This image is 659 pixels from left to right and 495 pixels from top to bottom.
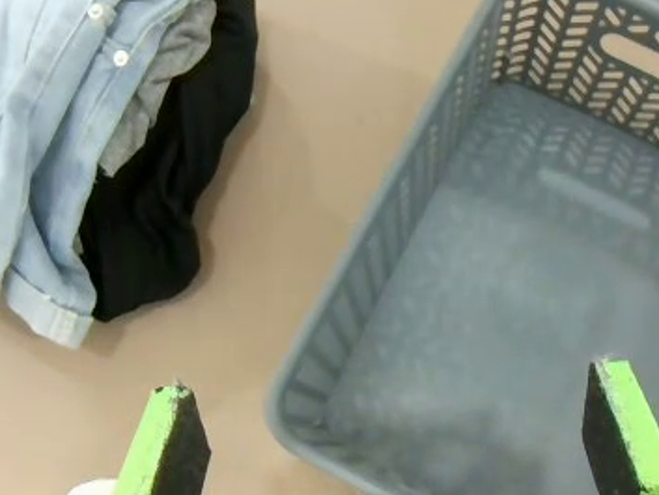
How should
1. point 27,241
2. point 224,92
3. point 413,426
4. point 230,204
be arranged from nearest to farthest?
point 27,241, point 413,426, point 224,92, point 230,204

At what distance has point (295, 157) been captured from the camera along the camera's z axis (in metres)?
0.47

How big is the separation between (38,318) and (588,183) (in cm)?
36.0

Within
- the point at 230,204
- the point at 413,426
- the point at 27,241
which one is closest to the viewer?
the point at 27,241

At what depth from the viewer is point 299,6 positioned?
50.6 centimetres

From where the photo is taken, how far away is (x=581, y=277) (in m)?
0.42

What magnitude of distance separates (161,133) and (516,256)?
0.24 m

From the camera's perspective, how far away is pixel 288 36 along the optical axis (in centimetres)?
49.8

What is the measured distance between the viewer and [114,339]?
17.25 inches

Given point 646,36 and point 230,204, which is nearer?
point 646,36

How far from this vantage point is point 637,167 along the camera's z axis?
1.435ft

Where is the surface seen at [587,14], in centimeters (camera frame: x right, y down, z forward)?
(15.3, -14.2, 37.3)

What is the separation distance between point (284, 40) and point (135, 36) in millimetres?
167

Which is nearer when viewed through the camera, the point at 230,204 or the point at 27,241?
the point at 27,241

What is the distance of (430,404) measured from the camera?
40.4cm

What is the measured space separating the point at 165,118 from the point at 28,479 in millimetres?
256

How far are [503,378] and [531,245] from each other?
8.9 cm

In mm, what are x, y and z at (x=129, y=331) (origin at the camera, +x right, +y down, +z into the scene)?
(-133, 55, 439)

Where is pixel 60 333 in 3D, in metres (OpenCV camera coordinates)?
(-0.155, 0.049, 0.368)

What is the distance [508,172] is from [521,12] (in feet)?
0.36

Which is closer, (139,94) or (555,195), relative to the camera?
(139,94)

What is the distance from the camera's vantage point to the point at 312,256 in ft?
1.46

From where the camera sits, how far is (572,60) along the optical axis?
414mm
